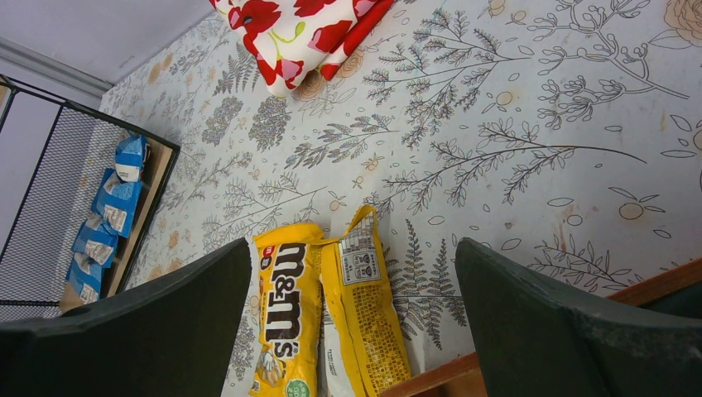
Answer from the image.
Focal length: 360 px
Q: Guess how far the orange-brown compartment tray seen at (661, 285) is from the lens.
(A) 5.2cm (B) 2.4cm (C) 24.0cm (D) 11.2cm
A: (D) 11.2cm
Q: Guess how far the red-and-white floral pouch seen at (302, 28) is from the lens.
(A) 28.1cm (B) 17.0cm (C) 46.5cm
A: (A) 28.1cm
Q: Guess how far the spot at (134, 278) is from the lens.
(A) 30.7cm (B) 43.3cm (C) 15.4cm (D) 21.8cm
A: (B) 43.3cm
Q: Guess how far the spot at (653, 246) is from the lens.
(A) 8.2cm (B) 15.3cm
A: (B) 15.3cm
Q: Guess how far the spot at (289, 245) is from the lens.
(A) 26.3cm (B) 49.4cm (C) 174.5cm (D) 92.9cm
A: (A) 26.3cm
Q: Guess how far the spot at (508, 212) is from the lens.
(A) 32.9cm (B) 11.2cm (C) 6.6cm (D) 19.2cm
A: (D) 19.2cm
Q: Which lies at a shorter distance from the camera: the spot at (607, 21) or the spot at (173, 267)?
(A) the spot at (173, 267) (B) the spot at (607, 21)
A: (B) the spot at (607, 21)
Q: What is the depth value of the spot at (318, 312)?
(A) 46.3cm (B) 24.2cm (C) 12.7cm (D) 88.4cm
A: (B) 24.2cm
